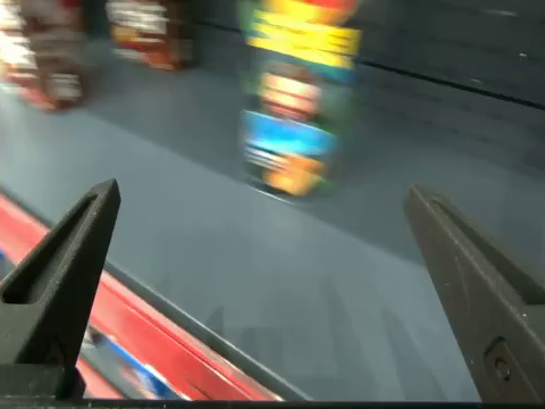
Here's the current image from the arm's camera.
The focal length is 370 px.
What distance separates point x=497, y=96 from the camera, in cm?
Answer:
32.6 cm.
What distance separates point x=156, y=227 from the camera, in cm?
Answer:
25.5 cm.
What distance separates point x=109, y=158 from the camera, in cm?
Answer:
30.1 cm.
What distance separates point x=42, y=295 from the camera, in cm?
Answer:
7.4 cm.
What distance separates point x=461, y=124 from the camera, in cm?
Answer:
35.1 cm.
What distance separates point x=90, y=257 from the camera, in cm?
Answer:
9.4 cm.
